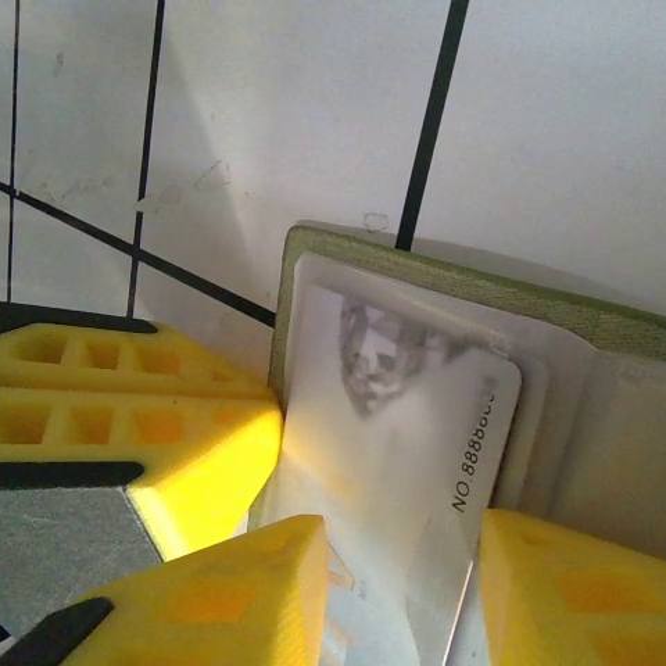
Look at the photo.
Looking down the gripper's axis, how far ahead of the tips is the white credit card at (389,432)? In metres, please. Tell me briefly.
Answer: Around 0.019 meters to go.
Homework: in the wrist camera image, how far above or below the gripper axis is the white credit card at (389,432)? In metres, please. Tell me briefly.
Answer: A correction of 0.009 meters up.
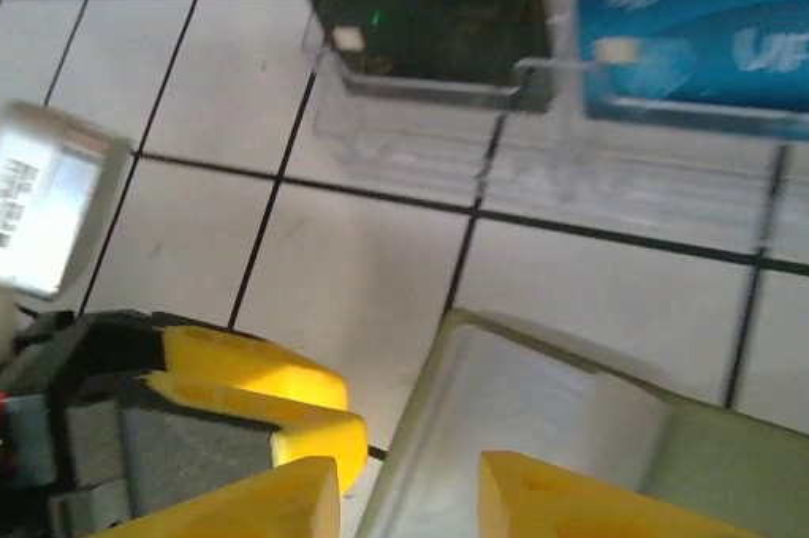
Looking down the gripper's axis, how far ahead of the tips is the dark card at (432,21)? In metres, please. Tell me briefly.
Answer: Around 0.153 meters to go.
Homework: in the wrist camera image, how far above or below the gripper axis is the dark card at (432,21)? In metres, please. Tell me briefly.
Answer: A correction of 0.050 meters up.
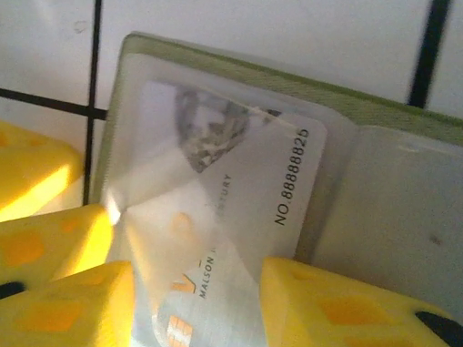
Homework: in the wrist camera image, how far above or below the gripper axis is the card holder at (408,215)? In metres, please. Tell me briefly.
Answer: A correction of 0.025 meters up.
